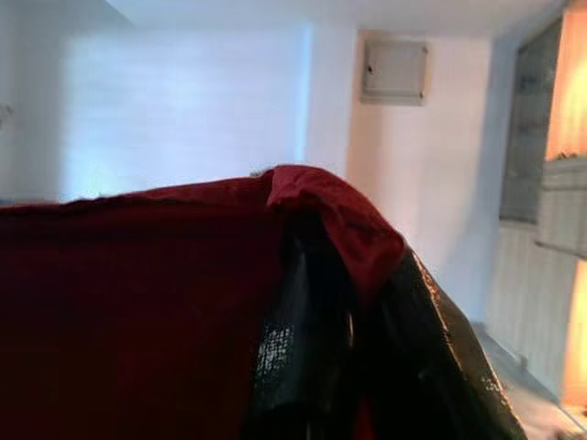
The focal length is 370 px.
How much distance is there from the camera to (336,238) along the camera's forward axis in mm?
68

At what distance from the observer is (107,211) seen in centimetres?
11.0

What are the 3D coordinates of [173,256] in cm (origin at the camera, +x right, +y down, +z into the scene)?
(-3.4, 1.1, 10.5)

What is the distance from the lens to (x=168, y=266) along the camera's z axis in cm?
10.5

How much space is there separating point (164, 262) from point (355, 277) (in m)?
0.063

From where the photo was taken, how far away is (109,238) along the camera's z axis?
110 mm

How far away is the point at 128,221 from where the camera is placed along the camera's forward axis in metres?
0.108

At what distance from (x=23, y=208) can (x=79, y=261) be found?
25mm

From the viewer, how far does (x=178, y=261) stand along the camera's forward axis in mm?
104

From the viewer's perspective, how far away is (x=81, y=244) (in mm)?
111

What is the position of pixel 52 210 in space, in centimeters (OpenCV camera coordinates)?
(-7.4, -0.2, 11.3)

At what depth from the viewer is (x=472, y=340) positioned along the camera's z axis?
0.199ft

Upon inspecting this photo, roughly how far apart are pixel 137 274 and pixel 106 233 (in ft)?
0.053

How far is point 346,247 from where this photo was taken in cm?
6.6

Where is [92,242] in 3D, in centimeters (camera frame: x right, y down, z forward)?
(-6.0, 0.8, 11.1)
